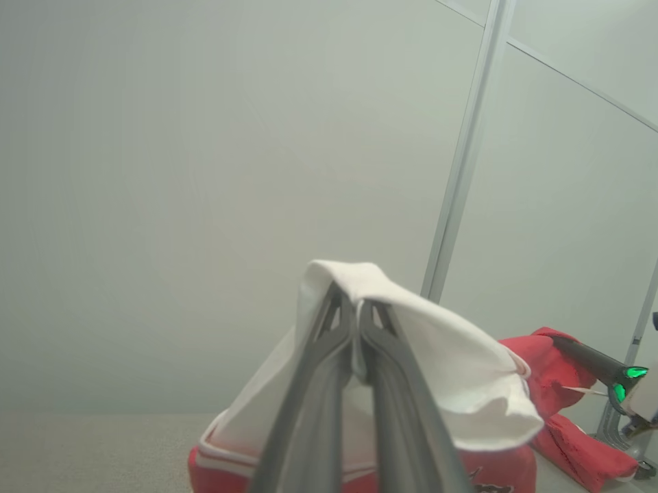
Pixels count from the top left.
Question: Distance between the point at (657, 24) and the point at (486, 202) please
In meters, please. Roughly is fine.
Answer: 0.57m.

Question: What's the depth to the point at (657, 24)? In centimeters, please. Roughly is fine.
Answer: 63cm.

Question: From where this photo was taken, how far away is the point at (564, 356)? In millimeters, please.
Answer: 300mm.

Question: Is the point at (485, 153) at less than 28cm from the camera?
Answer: No.

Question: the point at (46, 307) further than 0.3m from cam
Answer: Yes.

